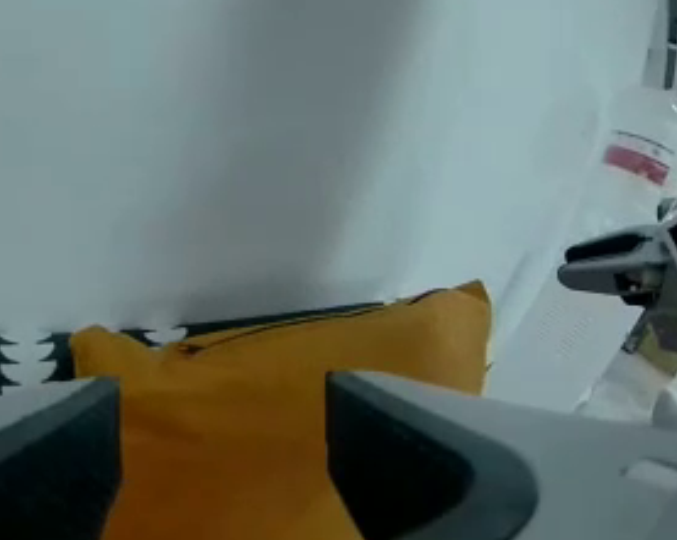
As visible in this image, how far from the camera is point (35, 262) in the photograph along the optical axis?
0.23m

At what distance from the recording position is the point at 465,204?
0.68m

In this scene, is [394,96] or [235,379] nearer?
[235,379]

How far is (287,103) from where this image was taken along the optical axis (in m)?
0.31

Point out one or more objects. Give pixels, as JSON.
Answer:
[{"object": "cushion", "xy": [230, 536]}]

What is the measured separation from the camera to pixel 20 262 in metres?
0.22

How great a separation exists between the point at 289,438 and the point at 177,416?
0.08 m

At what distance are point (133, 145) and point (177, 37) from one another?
0.288 feet

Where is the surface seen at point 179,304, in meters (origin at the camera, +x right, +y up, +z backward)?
(-0.156, -0.039, -0.349)

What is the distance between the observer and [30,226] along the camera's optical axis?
0.682 feet

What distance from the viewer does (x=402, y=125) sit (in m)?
0.44

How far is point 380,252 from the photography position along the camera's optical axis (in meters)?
0.56

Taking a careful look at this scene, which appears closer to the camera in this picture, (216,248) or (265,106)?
(265,106)

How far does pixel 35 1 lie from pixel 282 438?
33.2 cm

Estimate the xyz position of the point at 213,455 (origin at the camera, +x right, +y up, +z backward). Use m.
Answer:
(-0.073, -0.122, -0.223)

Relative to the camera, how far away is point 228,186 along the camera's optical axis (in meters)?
0.31

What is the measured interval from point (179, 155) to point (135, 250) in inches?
3.67

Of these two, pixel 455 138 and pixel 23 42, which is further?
pixel 455 138
